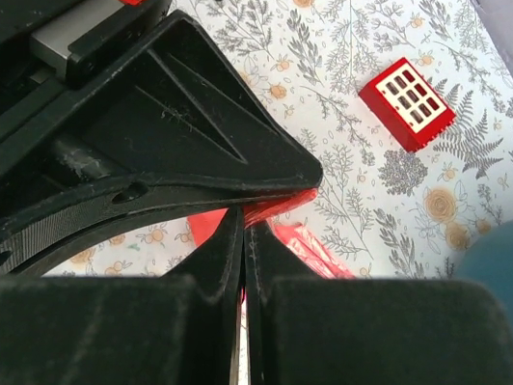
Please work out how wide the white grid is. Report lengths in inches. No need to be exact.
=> 3 inches
